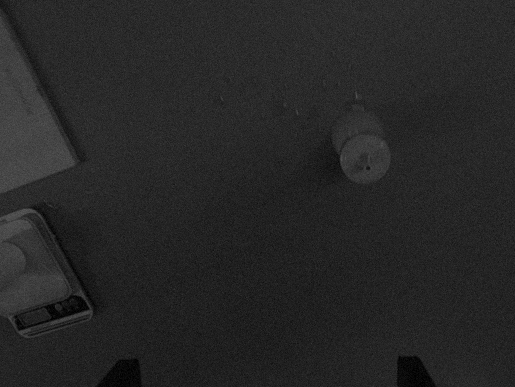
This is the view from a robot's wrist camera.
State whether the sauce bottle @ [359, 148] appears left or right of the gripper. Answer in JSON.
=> {"result": "right"}
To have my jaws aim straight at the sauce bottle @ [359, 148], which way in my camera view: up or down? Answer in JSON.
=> {"result": "up"}
